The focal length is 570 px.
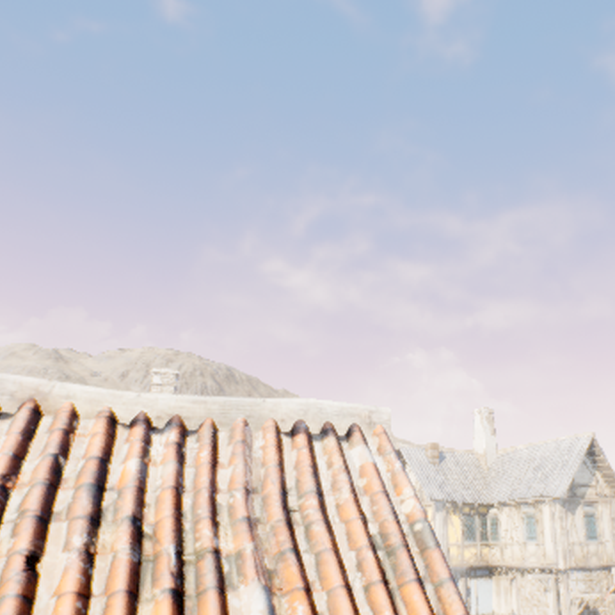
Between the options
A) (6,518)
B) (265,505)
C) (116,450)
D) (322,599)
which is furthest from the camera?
(116,450)

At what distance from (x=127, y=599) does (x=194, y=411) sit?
4.63ft

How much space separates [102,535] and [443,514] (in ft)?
84.5

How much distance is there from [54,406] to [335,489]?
1.62 metres

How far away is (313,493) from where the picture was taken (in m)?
3.00

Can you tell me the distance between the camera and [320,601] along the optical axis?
240 cm

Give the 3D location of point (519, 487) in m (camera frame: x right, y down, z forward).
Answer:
(10.22, 8.80, 25.22)

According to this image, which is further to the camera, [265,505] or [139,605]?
[265,505]

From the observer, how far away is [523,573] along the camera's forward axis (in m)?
24.4

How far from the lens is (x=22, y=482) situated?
2805 mm

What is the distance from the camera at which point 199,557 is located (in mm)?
2496

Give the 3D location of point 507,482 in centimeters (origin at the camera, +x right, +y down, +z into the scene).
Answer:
(1005, 893, 2646)

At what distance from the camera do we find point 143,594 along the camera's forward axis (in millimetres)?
2304

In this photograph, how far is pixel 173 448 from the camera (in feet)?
10.4

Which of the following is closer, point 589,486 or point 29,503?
point 29,503

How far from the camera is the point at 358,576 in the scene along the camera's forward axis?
101 inches

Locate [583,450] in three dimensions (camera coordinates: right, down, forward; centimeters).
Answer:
(1266, 666, 2378)

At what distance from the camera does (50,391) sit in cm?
340

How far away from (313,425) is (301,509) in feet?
2.61

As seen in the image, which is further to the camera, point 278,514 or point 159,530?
point 278,514

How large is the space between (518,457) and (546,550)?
559 centimetres

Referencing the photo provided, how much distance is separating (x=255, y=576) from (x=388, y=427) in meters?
1.64

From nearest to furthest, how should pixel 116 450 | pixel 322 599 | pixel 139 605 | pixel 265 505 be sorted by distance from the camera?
pixel 139 605 < pixel 322 599 < pixel 265 505 < pixel 116 450
